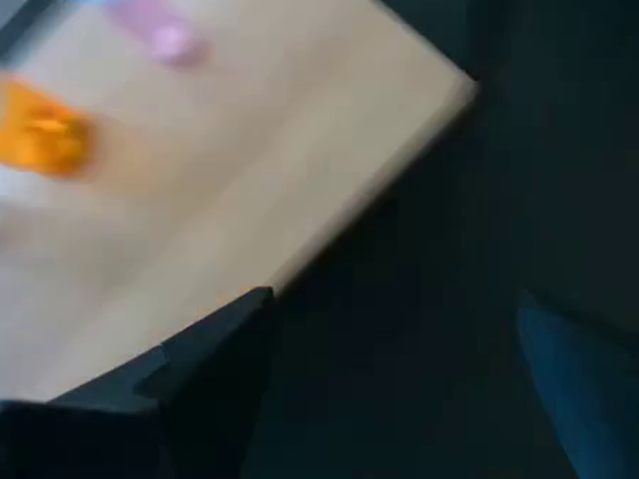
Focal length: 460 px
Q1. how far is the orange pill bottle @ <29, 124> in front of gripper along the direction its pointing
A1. ~0.11 meters.

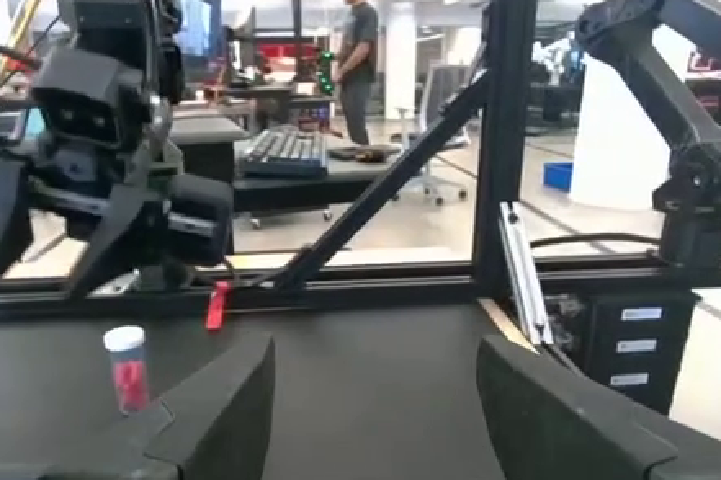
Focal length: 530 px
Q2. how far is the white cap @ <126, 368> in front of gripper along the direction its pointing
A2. ~0.23 meters.

